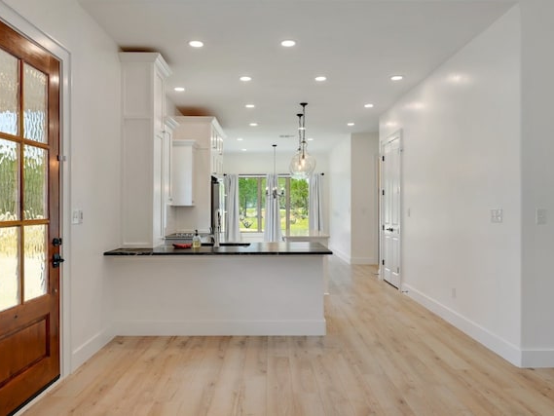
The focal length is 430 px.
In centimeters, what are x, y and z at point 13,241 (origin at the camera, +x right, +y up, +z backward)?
(-156, -20, -251)

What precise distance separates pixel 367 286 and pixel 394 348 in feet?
9.62

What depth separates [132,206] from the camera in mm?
4203

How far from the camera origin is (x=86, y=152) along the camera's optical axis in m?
3.43

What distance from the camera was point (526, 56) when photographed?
3.37m

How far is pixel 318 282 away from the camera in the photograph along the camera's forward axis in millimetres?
4156

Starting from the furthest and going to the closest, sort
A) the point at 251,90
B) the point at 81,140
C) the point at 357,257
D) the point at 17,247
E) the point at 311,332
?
the point at 357,257, the point at 251,90, the point at 311,332, the point at 81,140, the point at 17,247

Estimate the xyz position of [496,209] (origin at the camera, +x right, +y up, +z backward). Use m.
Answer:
(1.89, -0.02, -3.73)

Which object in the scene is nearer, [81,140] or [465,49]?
[81,140]

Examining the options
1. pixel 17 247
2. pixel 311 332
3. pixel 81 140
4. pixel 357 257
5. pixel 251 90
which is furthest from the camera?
pixel 357 257

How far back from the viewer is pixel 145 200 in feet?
13.8

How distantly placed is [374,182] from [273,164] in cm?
355

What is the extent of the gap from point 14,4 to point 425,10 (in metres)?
2.95

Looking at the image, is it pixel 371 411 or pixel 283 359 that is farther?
pixel 283 359

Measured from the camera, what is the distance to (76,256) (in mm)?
3288

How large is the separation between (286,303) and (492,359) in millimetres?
1812

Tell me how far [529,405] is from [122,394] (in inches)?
103

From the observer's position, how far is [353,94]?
6.11 m

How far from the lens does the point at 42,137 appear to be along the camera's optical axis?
9.31ft

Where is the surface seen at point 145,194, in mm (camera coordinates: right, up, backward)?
(-1294, 134, -4197)

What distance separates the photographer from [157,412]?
101 inches

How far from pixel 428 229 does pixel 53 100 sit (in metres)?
4.24
